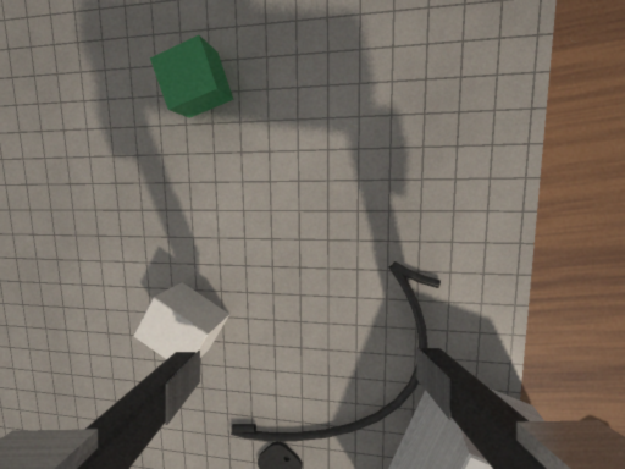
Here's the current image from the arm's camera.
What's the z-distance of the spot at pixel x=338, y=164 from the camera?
Roughly 16.9 centimetres.
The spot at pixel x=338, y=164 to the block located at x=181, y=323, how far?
Roughly 11.7 centimetres.
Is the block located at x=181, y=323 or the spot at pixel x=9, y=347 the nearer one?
The block located at x=181, y=323.
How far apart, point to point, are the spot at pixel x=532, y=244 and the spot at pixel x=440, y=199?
Roughly 5.0 centimetres.
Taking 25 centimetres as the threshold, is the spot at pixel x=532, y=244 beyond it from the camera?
No.
